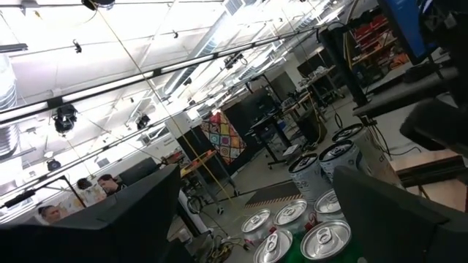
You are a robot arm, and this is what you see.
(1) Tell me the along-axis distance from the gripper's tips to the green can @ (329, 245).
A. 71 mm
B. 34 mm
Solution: A.
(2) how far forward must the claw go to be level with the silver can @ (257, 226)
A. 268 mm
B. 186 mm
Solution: B.
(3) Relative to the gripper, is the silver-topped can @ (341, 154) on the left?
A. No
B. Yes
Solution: A.
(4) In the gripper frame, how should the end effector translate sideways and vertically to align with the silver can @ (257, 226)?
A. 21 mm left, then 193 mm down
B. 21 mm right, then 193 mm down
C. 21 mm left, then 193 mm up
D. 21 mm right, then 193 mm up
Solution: B.
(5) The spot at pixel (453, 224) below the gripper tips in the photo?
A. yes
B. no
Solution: A.
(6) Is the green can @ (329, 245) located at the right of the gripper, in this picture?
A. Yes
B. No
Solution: A.
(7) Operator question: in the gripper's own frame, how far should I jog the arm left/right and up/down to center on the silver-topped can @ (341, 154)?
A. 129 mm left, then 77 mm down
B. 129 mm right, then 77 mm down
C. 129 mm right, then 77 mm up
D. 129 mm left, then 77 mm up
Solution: B.
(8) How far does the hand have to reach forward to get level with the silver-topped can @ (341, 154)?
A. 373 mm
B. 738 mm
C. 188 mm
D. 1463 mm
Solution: C.
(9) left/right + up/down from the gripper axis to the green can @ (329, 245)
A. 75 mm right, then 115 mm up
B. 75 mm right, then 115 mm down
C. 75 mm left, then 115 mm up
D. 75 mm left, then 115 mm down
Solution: B.
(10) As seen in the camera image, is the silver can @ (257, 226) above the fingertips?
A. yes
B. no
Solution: B.
